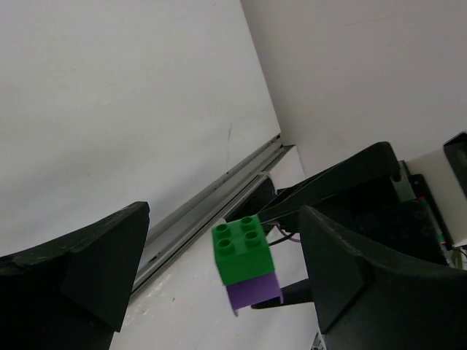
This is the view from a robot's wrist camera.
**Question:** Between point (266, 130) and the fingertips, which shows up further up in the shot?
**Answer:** point (266, 130)

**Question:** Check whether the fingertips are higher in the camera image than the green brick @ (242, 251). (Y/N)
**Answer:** Y

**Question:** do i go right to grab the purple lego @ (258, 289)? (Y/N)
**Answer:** Y

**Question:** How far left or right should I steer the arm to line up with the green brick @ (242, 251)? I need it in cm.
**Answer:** right 1.1 centimetres

